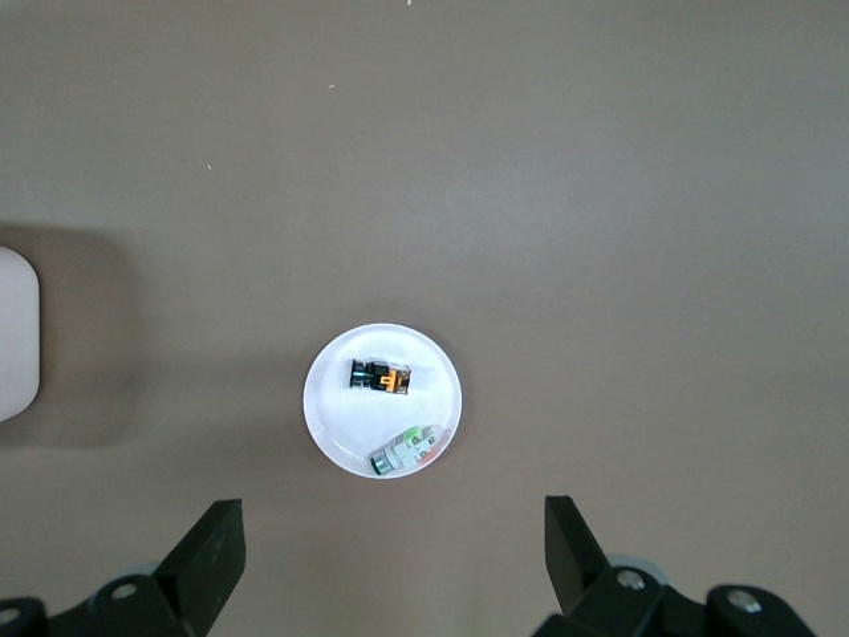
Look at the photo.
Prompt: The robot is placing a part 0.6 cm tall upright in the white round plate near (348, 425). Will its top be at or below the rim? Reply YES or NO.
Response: YES.

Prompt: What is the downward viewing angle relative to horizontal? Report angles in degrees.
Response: 85 degrees.

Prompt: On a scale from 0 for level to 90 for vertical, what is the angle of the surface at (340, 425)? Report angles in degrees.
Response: 3 degrees.

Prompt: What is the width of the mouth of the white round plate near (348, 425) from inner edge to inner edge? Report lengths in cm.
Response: 17.1 cm.

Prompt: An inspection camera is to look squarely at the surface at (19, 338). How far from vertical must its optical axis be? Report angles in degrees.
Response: 80 degrees.

